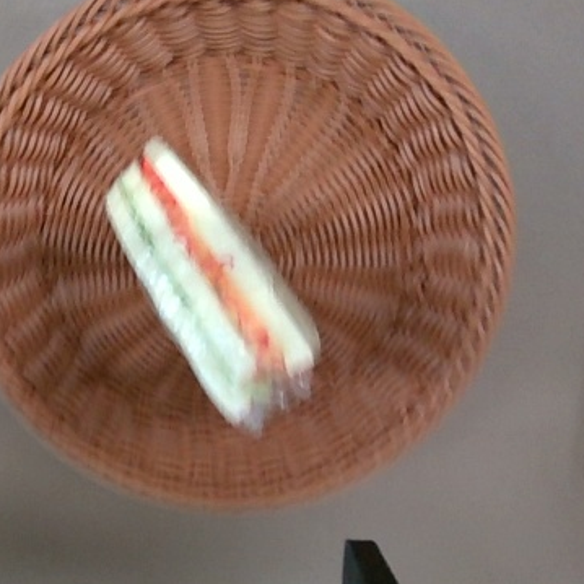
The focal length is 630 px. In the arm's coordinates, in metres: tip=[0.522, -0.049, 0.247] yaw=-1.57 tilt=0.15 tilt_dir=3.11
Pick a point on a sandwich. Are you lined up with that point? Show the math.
Sandwich: at (210, 287)
Where the gripper would land: (182, 361)
Gap right in the image ≈ 0.013 m
Gap up in the image ≈ 0.035 m
Image right, in the arm's axes = (cos(yaw), sin(yaw)) = (cos(-1.57), sin(-1.57)) = (0.001, -1.000)
Image up, in the arm's axes = (-sin(yaw), cos(yaw)) = (1.000, 0.001)
Move = gap right * image right + gap up * image up = 0.013 * (0.001, -1.000) + 0.035 * (1.000, 0.001) = (0.035, -0.013) m
Goal = tip + move = (0.522, -0.049) + (0.035, -0.013) = (0.557, -0.062) m
Distance to move = sqrt(0.035^2 + (-0.013)^2) = 0.037 m
Lined up (within 0.02 m)? 0.037 >= 0.02, so no
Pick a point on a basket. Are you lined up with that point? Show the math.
Basket: at (44, 418)
Where the gripper would land: (182, 361)
Gap right in the image ≈ -0.083 m
Gap up in the image ≈ -0.052 m
Image right, in the arm's axes = (cos(yaw), sin(yaw)) = (cos(-1.57), sin(-1.57)) = (0.001, -1.000)
Image up, in the arm's axes = (-sin(yaw), cos(yaw)) = (1.000, 0.001)
Move = gap right * image right + gap up * image up = -0.083 * (0.001, -1.000) + (-0.052) * (1.000, 0.001) = (-0.052, 0.083) m
Goal = tip + move = (0.522, -0.049) + (-0.052, 0.083) = (0.470, 0.034) m
Distance to move = sqrt((-0.052)^2 + 0.083^2) = 0.098 m
Lined up (within 0.02 m)? 0.098 >= 0.02, so no
